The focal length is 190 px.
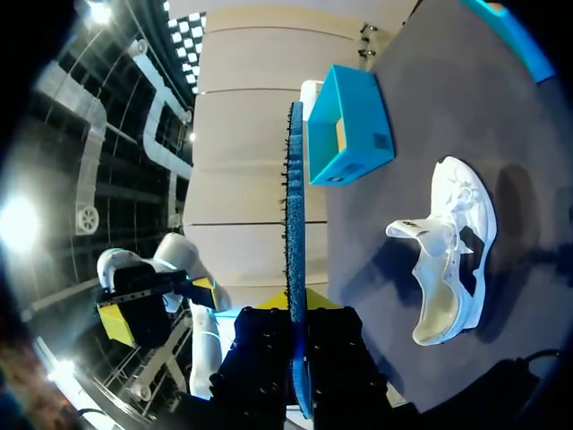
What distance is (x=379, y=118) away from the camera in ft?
1.347

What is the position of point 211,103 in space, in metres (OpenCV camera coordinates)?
(-0.919, -1.228, 1.549)

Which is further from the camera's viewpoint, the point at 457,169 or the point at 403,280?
the point at 403,280

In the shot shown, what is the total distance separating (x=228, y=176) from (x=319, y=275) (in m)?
1.414

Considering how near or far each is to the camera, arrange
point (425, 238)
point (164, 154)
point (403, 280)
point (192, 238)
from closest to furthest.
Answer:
point (425, 238)
point (403, 280)
point (192, 238)
point (164, 154)

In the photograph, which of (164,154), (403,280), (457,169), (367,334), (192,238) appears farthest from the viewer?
(164,154)

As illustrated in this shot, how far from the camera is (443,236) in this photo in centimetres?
17.4

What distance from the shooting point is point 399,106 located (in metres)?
0.358

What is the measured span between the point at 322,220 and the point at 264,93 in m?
1.455

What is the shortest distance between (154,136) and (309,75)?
458.4 centimetres

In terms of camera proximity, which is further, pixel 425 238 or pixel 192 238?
pixel 192 238

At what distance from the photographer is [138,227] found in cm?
357.7

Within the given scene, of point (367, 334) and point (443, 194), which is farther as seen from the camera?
point (367, 334)

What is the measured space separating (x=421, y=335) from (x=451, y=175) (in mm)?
237

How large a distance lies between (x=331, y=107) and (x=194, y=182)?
158.6 centimetres

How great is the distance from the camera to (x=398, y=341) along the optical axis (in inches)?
14.58

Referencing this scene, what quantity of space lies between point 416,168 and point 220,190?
5.593 feet

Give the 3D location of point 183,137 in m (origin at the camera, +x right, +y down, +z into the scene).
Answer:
(-3.633, -2.613, 4.724)

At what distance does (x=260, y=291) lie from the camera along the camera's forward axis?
197.7 centimetres

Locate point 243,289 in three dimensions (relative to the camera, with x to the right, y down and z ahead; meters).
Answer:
(-0.628, 0.777, 1.947)

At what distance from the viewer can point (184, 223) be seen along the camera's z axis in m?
1.552

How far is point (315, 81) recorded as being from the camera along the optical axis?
4.762ft

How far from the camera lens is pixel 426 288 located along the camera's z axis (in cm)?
22.5
